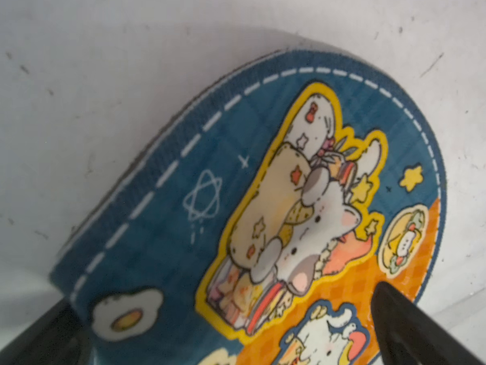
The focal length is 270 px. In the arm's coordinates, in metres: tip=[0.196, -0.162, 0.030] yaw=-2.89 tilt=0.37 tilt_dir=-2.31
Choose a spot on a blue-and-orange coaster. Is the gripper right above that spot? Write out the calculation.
Blue-and-orange coaster: at (281, 202)
Where the gripper would land: (235, 283)
Error right in the image ≈ 0.018 m
Error up in the image ≈ 0.027 m
Image right, in the arm's axes = (cos(yaw), sin(yaw)) = (cos(-2.89), sin(-2.89)) = (-0.969, -0.249)
Image up, in the arm's axes = (-sin(yaw), cos(yaw)) = (0.249, -0.969)
Move = error right × image right + error up × image up = 0.018 × (-0.969, -0.249) + 0.027 × (0.249, -0.969) = (-0.011, -0.031) m
Goal = tip + move = (0.196, -0.162) + (-0.011, -0.031) = (0.185, -0.193) m
Distance to move = √((-0.011)² + (-0.031)²) = 0.033 m
Lined up (within 0.02 m)? 0.033 ≥ 0.02, so no
